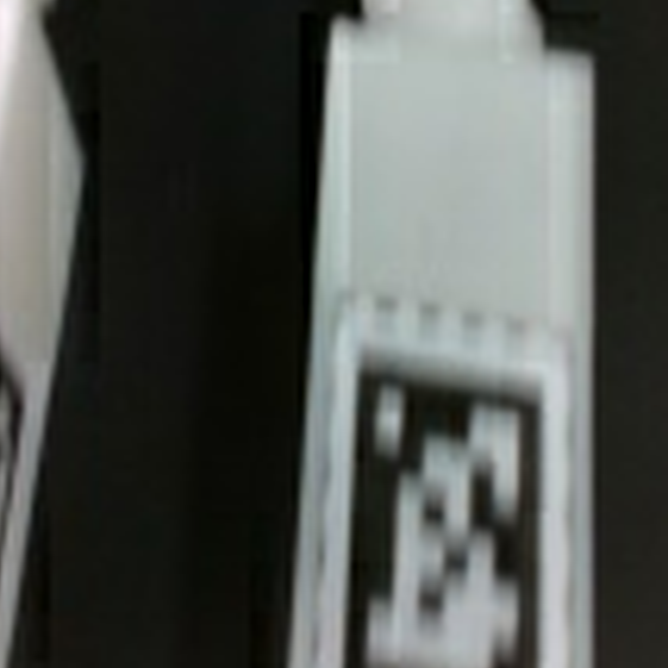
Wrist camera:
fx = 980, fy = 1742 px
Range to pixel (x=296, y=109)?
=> 5.7 in
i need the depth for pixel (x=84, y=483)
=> 5.3 in
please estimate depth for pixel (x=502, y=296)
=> 4.3 in
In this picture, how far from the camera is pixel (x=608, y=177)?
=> 5.7 in
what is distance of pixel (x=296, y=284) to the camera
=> 5.6 in
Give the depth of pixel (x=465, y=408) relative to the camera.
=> 4.2 in
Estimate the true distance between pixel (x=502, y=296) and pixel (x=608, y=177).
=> 1.7 in
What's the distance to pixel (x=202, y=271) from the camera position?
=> 5.6 in
